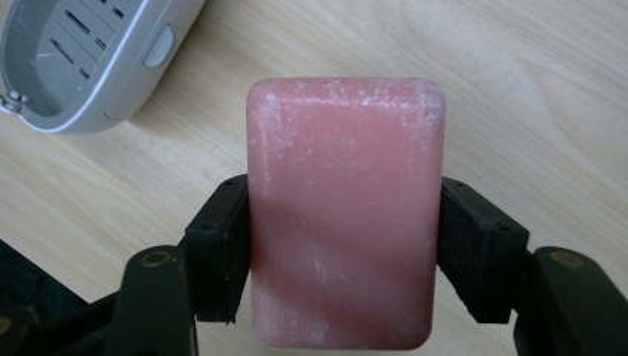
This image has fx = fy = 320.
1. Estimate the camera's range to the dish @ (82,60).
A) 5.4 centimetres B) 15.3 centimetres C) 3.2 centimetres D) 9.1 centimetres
B)
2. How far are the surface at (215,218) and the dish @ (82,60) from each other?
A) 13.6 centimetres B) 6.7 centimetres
A)
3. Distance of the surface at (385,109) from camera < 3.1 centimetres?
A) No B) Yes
A)
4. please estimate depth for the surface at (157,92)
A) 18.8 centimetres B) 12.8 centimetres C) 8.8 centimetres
A)
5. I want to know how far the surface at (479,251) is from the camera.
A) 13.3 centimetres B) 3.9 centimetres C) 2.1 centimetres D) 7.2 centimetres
D)
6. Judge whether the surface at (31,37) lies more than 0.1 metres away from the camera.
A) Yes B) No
A)
